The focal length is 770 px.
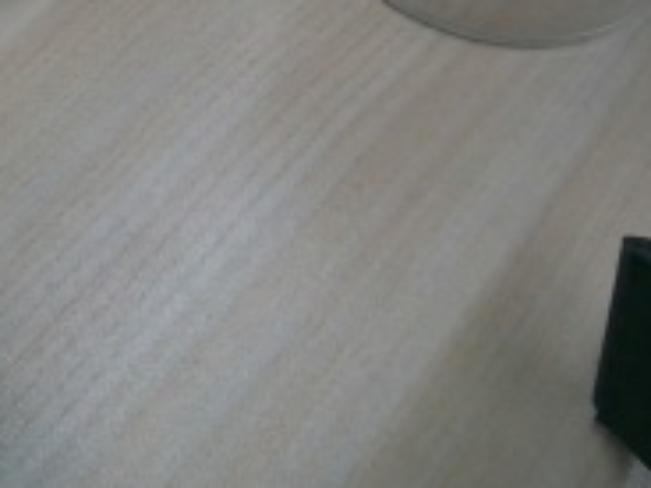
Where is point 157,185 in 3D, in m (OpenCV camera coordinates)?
(-0.025, -0.009, 0.111)

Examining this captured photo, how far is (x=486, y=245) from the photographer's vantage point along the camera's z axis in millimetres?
115

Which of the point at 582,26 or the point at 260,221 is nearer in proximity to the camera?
the point at 260,221

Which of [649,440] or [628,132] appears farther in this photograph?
[628,132]

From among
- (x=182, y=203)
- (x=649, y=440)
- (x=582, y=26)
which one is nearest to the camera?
(x=649, y=440)

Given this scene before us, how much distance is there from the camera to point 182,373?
3.91 inches

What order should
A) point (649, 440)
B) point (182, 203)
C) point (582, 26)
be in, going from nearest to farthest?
1. point (649, 440)
2. point (182, 203)
3. point (582, 26)

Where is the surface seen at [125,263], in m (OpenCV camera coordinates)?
(-0.028, 0.003, 0.104)

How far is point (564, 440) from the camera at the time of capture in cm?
10.4

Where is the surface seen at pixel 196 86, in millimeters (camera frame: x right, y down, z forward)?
(-21, -25, 119)

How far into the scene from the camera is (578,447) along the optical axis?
0.342 ft

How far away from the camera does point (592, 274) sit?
116mm

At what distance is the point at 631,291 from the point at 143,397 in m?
0.058

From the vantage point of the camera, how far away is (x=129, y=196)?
0.358 feet

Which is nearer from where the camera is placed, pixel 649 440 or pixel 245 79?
pixel 649 440

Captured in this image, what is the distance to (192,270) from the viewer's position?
0.106m

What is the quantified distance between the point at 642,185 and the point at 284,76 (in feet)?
0.184

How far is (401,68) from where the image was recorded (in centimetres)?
12.7

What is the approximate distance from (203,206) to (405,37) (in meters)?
0.047

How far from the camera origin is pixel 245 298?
0.105 m

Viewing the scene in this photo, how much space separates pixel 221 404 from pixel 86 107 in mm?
50

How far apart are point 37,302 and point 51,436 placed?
1.8 cm

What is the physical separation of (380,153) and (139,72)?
1.57 inches
